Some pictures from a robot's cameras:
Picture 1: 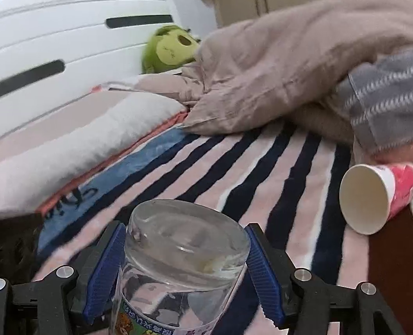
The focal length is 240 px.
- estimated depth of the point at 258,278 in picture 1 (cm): 8.8
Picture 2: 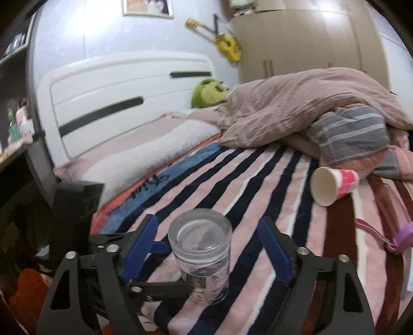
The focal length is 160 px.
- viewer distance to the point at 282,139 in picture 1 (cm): 51.4
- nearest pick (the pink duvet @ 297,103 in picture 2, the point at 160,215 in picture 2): point at 160,215 in picture 2
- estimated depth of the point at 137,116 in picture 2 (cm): 82.0
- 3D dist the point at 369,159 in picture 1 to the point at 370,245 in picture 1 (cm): 17.8
